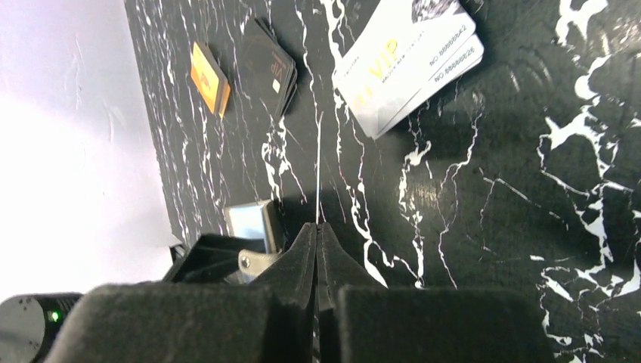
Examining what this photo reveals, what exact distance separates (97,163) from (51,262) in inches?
9.09

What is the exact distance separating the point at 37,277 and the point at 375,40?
0.852m

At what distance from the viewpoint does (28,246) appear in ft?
2.224

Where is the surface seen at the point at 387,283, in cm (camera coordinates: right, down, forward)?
(5.1, 7.7, 25.4)

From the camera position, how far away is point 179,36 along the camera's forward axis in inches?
20.15

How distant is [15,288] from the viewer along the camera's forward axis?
66.9 centimetres

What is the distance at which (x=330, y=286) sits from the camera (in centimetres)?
7.7

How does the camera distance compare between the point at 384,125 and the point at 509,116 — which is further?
the point at 384,125

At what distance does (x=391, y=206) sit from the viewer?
234 millimetres

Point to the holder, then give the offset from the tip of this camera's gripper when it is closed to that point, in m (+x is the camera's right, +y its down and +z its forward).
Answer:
(253,221), offset (-0.076, 0.023, 0.230)

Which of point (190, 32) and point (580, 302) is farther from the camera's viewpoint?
point (190, 32)

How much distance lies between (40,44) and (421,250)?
33.76 inches

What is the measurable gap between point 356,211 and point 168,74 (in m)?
0.503

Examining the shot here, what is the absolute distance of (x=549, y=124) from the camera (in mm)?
149

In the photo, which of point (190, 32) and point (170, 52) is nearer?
point (190, 32)

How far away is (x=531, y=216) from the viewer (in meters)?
0.162

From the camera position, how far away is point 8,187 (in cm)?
65.4

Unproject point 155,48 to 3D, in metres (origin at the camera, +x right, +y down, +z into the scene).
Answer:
(-0.322, -0.264, 0.630)
